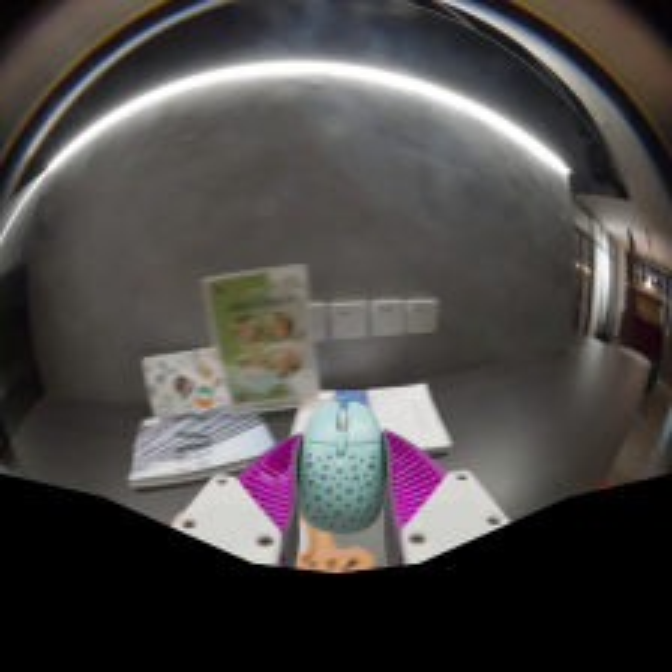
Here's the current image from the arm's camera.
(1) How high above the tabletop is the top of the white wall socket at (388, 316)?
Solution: 9.1 inches
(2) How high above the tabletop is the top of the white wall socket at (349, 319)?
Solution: 9.1 inches
